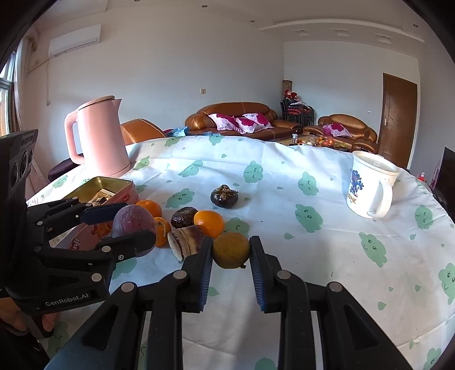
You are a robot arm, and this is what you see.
width of the small yellow-brown fruit? Roughly is fine. Don't use digits. two centimetres
Depth reading at the small yellow-brown fruit? Roughly is fine. Don't use digits. ten centimetres
Find which of the white mug and the tin lies farther from the camera. the tin
Farther one, the pink kettle or the round table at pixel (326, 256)? the pink kettle
